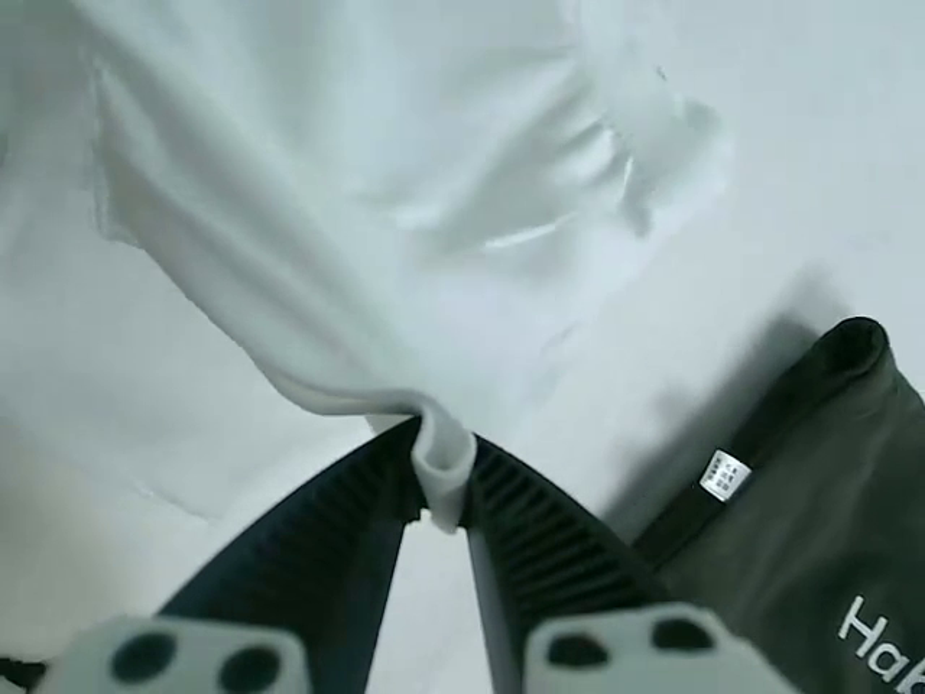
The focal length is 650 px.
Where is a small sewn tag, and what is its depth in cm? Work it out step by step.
Pixel: (726, 472)
Endpoints: (711, 493), (735, 459)
Size in the image = sqrt((735 - 711)**2 + (493 - 459)**2) = 42 px
Physical size ~ 1.4 cm
Distance = focal length * physical size / size in the image = 650 * 1.4 / 42 = 21.7 cm
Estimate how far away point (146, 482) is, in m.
0.205
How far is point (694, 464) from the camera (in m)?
0.256
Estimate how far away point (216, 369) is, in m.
0.207
